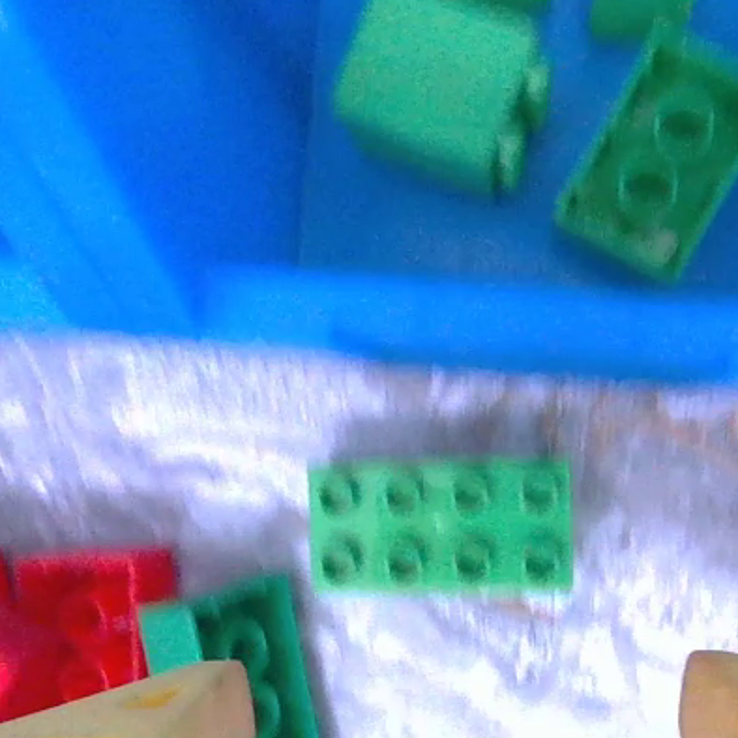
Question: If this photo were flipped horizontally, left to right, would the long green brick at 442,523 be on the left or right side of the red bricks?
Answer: left

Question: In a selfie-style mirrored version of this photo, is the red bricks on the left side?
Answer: no

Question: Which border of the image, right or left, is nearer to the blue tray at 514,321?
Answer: right

